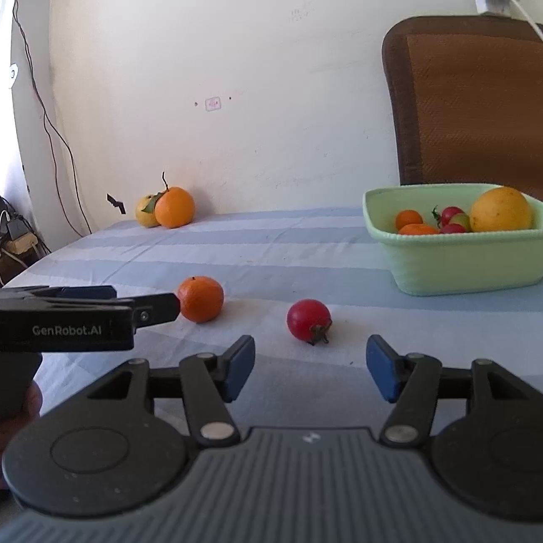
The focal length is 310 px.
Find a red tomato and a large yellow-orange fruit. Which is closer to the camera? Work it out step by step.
Red tomato: pixel (308, 319), depth ≈ 19.0 cm
Large yellow-orange fruit: pixel (503, 208), depth ≈ 22.7 cm
Depths: 19.0 < 22.7
Answer: red tomato
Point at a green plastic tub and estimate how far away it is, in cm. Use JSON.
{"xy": [482, 261], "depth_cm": 19.1}
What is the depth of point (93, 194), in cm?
71.1
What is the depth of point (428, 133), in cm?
41.5
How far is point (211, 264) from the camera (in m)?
0.347
